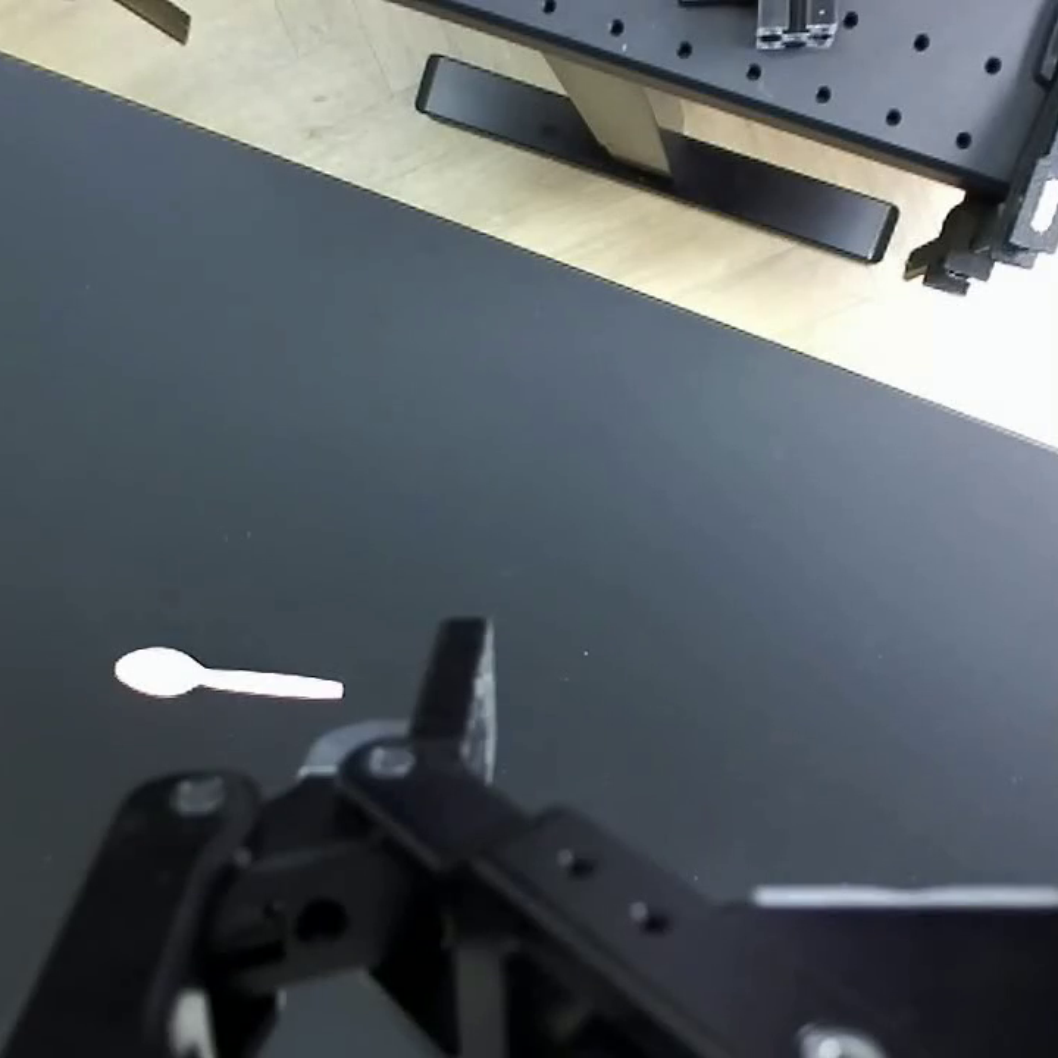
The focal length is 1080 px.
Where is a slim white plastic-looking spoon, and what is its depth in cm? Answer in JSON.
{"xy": [159, 670], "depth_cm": 70.6}
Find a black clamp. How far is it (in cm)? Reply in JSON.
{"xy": [995, 232], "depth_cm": 56.5}
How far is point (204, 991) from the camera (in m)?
0.09
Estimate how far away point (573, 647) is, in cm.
66.9
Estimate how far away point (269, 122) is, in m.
1.49
